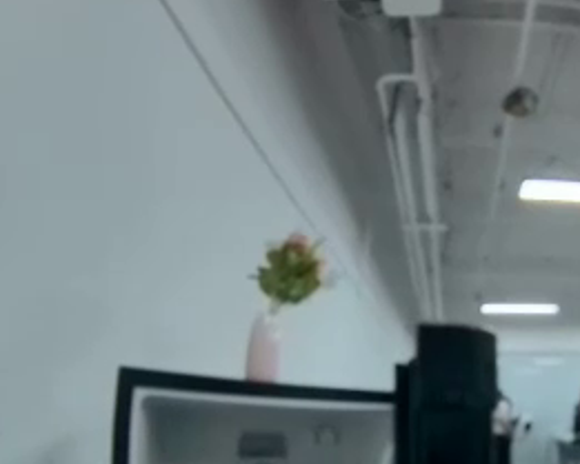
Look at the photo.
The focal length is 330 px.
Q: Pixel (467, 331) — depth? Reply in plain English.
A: Approximately 93 mm.
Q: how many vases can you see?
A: there's one vase.
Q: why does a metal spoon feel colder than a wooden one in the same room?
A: metal conducts heat away from your hand faster than wood does.
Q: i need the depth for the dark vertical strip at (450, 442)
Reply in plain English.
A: 79 mm.
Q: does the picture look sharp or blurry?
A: blurry
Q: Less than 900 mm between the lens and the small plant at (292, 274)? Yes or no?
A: Yes
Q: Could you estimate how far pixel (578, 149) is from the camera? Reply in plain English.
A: It's roughly 2460 mm from the lens.
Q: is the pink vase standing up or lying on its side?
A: standing upright
